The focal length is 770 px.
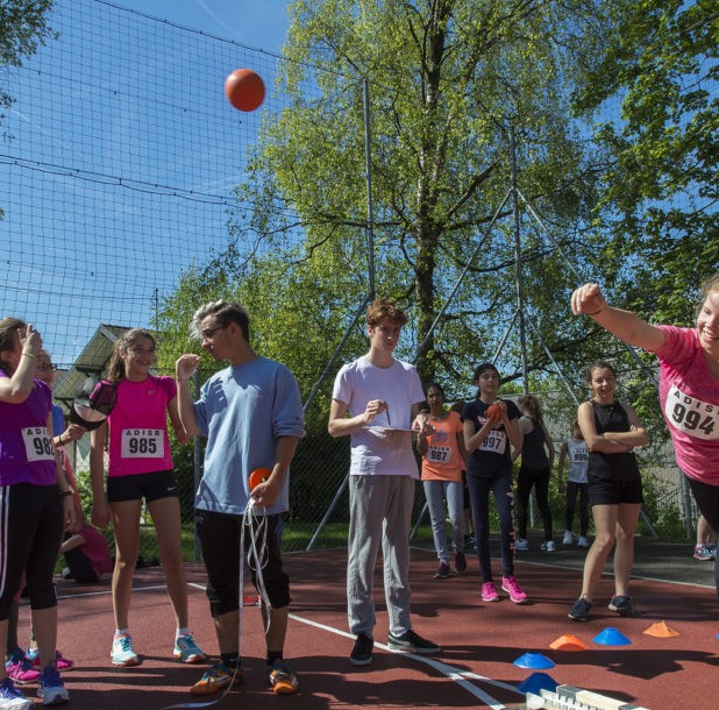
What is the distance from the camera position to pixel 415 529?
1207cm

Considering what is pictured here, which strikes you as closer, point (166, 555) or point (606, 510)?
point (166, 555)

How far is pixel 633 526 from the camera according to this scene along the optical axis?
5799 mm

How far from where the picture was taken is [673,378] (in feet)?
10.9

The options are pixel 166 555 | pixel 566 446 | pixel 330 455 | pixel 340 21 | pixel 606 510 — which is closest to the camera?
pixel 166 555

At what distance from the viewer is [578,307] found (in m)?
3.07

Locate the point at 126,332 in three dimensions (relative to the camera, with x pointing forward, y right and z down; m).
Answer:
(4.73, -1.45, -0.14)

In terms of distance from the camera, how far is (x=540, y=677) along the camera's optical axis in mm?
3823

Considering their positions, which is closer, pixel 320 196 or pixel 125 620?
pixel 125 620

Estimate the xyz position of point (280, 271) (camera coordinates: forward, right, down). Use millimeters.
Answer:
(15782, -1616, -1704)

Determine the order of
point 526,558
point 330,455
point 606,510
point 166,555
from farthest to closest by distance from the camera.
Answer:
1. point 330,455
2. point 526,558
3. point 606,510
4. point 166,555

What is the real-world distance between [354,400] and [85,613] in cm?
344

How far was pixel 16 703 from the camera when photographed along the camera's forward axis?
366 cm

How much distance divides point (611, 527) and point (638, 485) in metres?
0.39

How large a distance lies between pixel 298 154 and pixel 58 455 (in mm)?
12459

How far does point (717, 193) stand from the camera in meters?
13.4

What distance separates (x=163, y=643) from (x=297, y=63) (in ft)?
27.5

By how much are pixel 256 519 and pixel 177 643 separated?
1.38 meters

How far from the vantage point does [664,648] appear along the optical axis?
15.9 ft

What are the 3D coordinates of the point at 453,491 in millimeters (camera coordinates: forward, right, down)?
(8085, 988, 1445)

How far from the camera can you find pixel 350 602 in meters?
4.63

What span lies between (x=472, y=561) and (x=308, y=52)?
12.8 m
